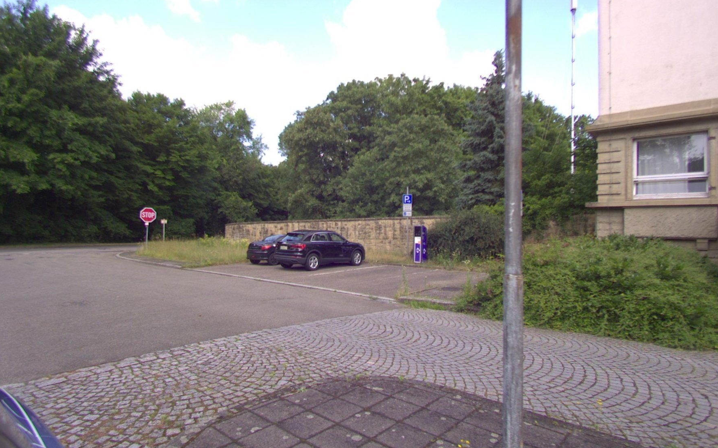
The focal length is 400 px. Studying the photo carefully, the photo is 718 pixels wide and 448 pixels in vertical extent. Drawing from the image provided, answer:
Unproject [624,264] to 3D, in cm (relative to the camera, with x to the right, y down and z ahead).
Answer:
(463, 68, 721)

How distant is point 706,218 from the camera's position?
1147cm

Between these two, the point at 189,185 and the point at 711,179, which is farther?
the point at 189,185

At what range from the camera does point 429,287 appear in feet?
39.2

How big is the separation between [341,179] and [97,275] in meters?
31.8

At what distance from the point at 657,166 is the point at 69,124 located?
3529cm

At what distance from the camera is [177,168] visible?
4339 cm

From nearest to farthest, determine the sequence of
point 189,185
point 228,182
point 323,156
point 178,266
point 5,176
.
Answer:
1. point 178,266
2. point 5,176
3. point 323,156
4. point 189,185
5. point 228,182

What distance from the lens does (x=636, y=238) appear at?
34.7 ft

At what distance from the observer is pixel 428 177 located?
32341 mm

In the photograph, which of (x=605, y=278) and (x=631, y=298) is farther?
(x=605, y=278)

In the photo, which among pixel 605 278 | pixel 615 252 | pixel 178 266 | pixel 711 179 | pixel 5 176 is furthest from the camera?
pixel 5 176

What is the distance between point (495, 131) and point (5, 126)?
32.8 metres

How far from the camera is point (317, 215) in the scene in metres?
45.2

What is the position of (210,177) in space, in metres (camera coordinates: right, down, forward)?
(-18.51, -5.61, 49.95)

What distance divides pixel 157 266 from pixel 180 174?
1269 inches

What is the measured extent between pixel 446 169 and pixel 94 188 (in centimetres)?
3471

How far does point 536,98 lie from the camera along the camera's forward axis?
1.91 metres

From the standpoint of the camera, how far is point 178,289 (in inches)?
413

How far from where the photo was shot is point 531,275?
7.95 metres

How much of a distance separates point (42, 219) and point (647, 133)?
144ft

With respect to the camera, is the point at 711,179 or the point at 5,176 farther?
the point at 5,176

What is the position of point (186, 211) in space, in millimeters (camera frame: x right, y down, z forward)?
(-21262, -1576, 49161)
